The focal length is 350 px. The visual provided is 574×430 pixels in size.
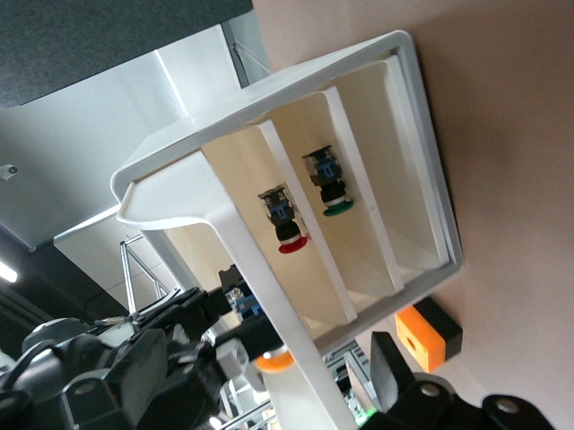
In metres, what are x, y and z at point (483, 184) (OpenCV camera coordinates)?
(0.183, -0.033, 0.325)

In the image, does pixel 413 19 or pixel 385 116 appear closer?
pixel 413 19

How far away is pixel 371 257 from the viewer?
436 millimetres

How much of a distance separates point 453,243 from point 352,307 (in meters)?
0.140

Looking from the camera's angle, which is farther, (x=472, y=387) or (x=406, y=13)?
(x=472, y=387)

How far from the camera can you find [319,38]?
48.6 centimetres

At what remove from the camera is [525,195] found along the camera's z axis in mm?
287

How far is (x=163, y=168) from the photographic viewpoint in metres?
0.286

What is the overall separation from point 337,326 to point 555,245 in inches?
9.23

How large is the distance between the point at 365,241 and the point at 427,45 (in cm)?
22.0

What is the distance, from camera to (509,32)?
234 millimetres

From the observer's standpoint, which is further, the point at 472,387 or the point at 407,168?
the point at 472,387

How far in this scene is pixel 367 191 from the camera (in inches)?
13.99

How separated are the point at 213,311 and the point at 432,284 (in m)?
0.260

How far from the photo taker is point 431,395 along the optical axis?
102 millimetres

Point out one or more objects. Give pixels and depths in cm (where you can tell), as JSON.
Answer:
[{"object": "orange cap", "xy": [273, 360]}, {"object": "green button", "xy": [330, 190], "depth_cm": 40.7}, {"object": "red button", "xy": [286, 226], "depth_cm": 41.7}]

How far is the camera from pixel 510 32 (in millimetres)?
234

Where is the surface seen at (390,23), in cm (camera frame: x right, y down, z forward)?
(9.9, -19.2, 33.8)
